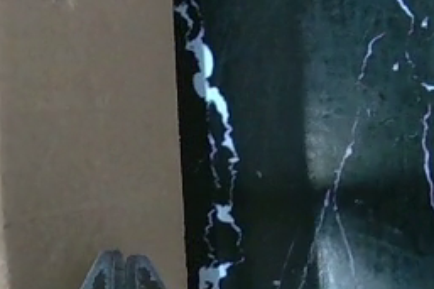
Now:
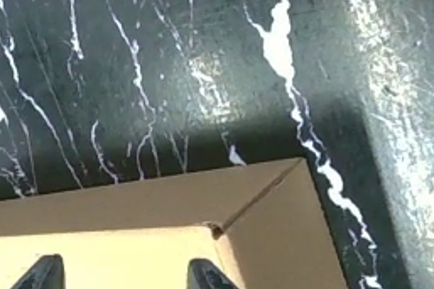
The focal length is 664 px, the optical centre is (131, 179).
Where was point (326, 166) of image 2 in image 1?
[198, 40]
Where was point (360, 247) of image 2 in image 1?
[218, 161]
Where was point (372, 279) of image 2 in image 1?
[225, 210]
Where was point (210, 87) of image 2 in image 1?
out of view
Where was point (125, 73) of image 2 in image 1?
out of view
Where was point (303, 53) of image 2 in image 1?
out of view
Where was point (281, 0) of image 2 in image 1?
out of view
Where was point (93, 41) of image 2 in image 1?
out of view
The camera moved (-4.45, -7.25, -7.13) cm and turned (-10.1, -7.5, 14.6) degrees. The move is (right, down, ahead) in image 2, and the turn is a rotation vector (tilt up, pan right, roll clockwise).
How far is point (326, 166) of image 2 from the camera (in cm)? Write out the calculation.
Match in image 1: (198, 40)
Lens distortion: small
With the camera's turn undone = (198, 40) rotated by (10.1, 7.5, -14.6) degrees = (237, -116)
Shift in y = -116 − 166 = -282 px
Pixels from centre = -116 − 179 = -295 px
Depth = (focal length × move down − pixels from centre × move ahead) ÷ shift = (664 × (-7.25) − (-295) × (-7.13)) ÷ (-282) = (-4814 − 2103.35) ÷ (-282) = -6917.35 ÷ (-282) = 24.5 cm
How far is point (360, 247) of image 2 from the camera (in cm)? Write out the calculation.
Match in image 1: (218, 161)
Lens distortion: small
With the camera's turn undone = (218, 161) rotated by (10.1, 7.5, -14.6) degrees = (288, 7)
Shift in y = 7 − 247 = -240 px
Pixels from centre = 7 − 179 = -172 px
Depth = (focal length × move down − pixels from centre × move ahead) ÷ shift = (664 × (-7.25) − (-172) × (-7.13)) ÷ (-240) = (-4814 − 1226.36) ÷ (-240) = -6040.36 ÷ (-240) = 25.2 cm
